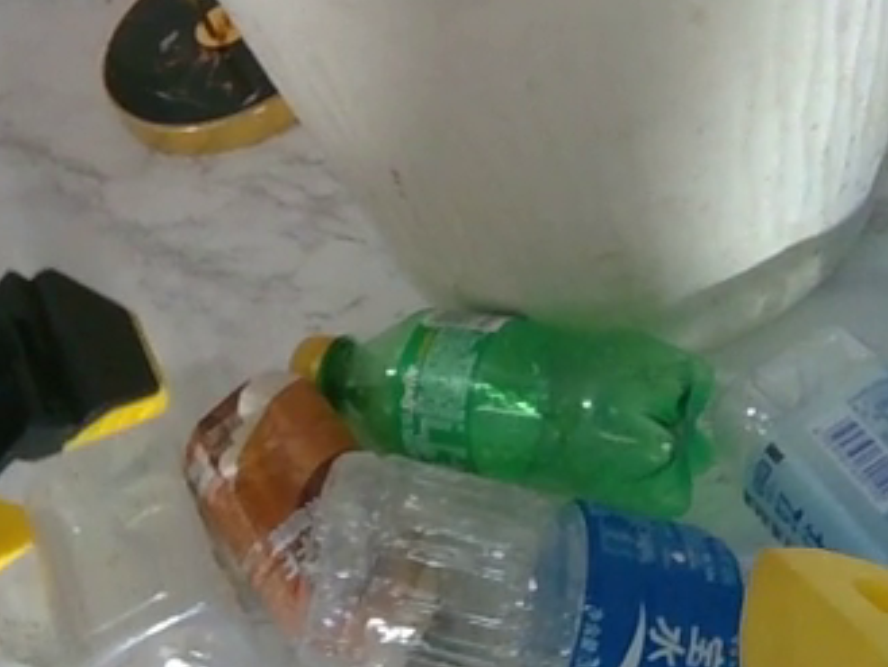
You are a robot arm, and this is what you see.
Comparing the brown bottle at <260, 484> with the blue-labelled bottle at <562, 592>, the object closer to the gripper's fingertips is the blue-labelled bottle.
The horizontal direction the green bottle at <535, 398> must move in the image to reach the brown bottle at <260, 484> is left.
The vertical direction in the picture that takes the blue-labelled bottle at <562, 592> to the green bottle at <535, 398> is up.
